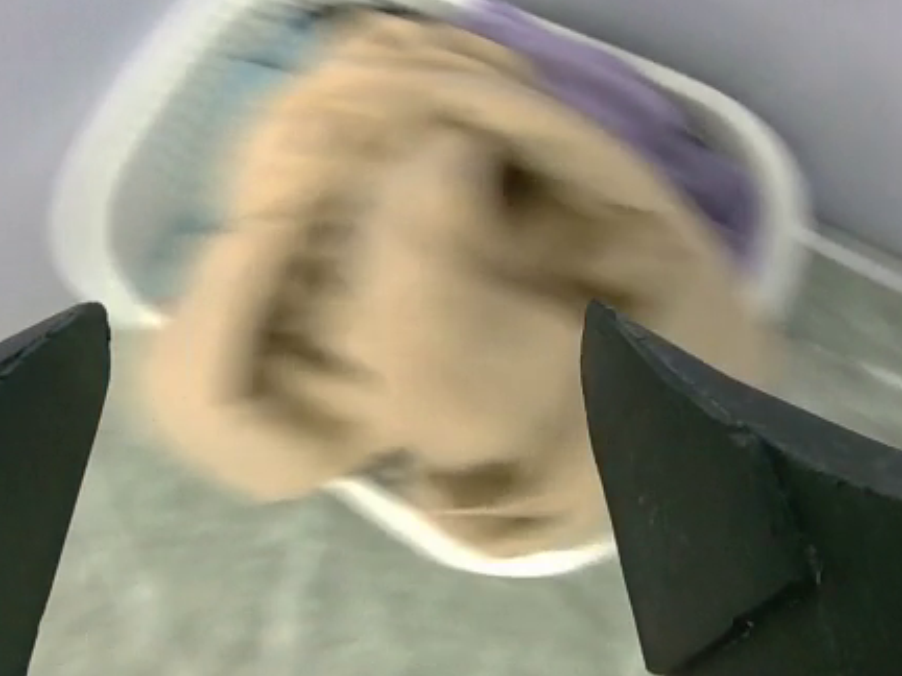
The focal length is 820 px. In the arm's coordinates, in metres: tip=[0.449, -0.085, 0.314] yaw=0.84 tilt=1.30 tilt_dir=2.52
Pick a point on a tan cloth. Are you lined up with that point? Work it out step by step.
Tan cloth: pixel (433, 218)
Going straight down, the gripper lands at: (519, 446)
Gap right in the picture ≈ -0.021 m
Gap up in the picture ≈ 0.079 m
Picture right, in the arm's axes = (cos(yaw), sin(yaw)) = (cos(0.84), sin(0.84)) = (0.667, 0.745)
Picture up, in the arm's axes = (-sin(yaw), cos(yaw)) = (-0.745, 0.667)
Move = gap right × picture right + gap up × picture up = -0.021 × (0.667, 0.745) + 0.079 × (-0.745, 0.667) = (-0.073, 0.037) m
Goal = tip + move = (0.449, -0.085) + (-0.073, 0.037) = (0.376, -0.048) m
Distance to move = √((-0.073)² + 0.037²) = 0.082 m
Lined up (within 0.02 m)? 0.082 ≥ 0.02, so no
